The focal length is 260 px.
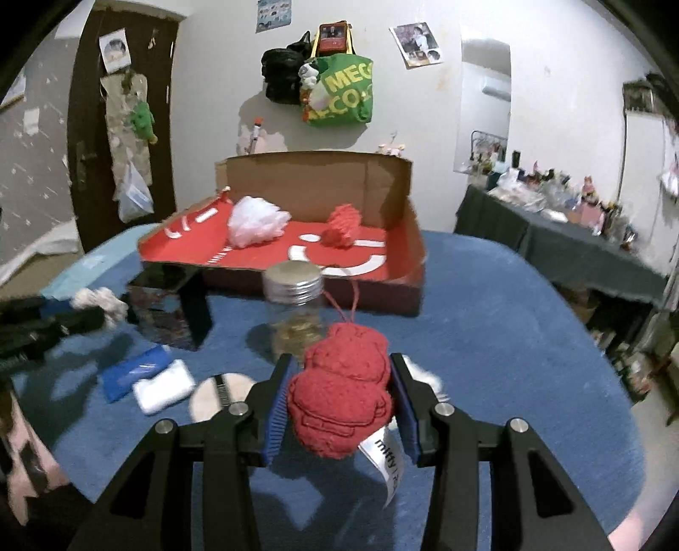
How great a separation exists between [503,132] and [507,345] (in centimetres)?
436.9

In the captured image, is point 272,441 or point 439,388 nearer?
point 272,441

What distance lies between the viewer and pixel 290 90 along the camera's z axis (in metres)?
0.92

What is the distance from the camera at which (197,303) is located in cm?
20.1

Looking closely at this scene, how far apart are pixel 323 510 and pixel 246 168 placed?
0.52m

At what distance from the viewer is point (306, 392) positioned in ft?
0.29

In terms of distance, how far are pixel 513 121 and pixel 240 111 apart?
1.50 m

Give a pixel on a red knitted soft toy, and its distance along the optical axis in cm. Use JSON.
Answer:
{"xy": [342, 390], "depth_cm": 8.9}

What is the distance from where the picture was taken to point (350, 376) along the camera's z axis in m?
0.10

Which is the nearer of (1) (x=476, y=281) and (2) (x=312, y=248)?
(1) (x=476, y=281)

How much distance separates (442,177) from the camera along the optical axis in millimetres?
1184

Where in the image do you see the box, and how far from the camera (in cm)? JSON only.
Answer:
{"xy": [382, 271], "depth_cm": 32.9}

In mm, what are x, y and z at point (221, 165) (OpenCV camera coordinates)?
(-231, -252, 424)

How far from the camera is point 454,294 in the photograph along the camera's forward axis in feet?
0.97

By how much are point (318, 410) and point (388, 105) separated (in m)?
1.38

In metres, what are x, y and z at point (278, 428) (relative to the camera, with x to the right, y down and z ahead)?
(-0.021, 0.046, 0.079)

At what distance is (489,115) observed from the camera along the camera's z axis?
2.77 meters

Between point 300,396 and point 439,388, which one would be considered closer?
point 300,396

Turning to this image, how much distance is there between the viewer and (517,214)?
26.99 inches
